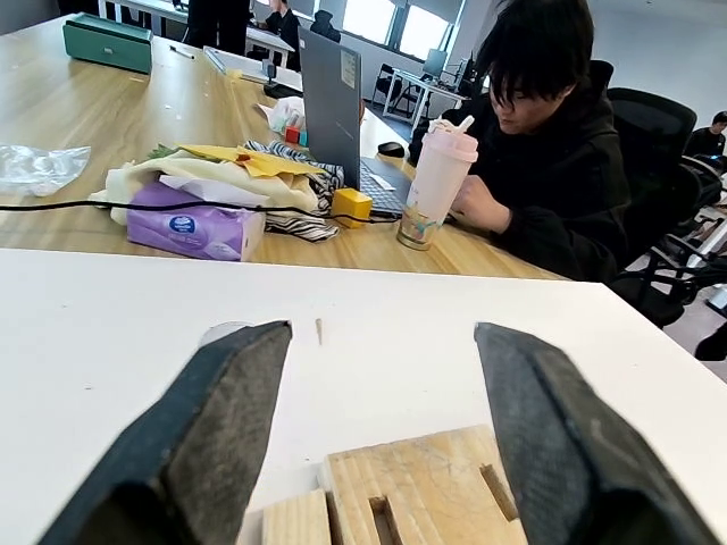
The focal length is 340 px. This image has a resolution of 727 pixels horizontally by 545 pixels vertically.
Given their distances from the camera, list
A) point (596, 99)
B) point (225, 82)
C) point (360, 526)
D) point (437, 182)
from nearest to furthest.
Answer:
point (360, 526), point (437, 182), point (596, 99), point (225, 82)

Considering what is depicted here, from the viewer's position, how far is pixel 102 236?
363 millimetres

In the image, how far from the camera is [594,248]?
0.677 m

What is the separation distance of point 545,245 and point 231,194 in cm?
56.6

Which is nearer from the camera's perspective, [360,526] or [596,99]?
[360,526]

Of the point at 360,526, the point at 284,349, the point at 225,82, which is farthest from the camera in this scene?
the point at 225,82

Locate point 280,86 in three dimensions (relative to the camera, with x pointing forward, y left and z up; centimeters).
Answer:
(110.8, 30.3, 68.0)

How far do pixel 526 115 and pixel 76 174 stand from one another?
76.6cm

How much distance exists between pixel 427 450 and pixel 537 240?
22.02 inches

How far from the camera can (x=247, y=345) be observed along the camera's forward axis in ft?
0.242

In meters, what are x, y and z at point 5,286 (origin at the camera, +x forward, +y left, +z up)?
(0.272, 0.296, 0.010)

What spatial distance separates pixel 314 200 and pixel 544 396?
46.1 cm

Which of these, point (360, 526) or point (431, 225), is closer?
point (360, 526)

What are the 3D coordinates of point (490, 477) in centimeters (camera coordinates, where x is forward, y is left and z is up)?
(24.0, -8.1, -12.5)

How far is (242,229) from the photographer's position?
1.261 feet

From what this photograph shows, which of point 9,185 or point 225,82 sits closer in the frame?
point 9,185

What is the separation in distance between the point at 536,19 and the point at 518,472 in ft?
2.552

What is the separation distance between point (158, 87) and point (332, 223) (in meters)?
0.616

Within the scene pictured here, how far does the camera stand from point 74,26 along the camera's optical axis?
0.758 m

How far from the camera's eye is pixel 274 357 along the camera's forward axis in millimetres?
87

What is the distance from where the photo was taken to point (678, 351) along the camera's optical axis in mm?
552

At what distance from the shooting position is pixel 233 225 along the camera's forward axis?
0.380 meters

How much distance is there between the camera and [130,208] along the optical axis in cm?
36.0
